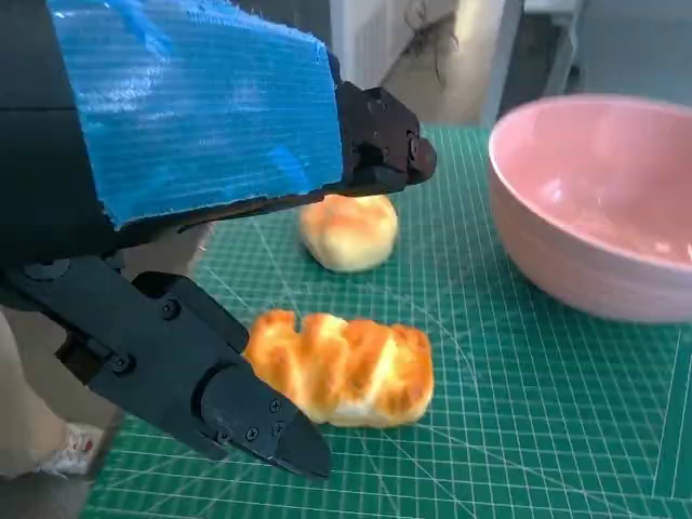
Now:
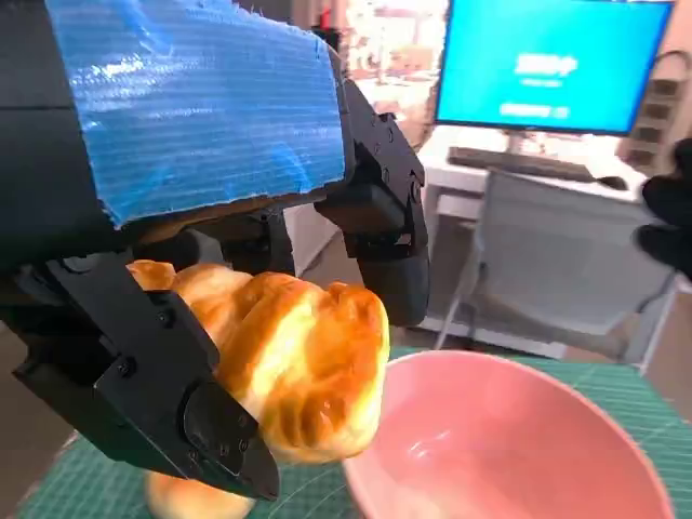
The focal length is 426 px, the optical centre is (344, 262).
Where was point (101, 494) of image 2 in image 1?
[256, 244]
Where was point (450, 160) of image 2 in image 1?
out of view
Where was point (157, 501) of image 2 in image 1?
[314, 240]
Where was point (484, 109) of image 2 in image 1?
out of view
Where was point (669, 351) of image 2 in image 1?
out of view
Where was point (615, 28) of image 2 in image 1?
out of view
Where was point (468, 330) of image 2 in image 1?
hidden
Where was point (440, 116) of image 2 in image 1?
out of view
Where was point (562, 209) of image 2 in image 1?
out of view
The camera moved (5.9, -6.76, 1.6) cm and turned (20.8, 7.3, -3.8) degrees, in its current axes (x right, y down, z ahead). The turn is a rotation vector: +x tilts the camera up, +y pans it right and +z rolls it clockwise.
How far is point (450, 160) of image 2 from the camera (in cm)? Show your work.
Same point in image 1: out of view, so can't triangulate
Depth ≈ 133.3 cm
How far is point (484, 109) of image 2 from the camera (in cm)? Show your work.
Same point in image 1: out of view, so can't triangulate
Depth ≈ 134.3 cm
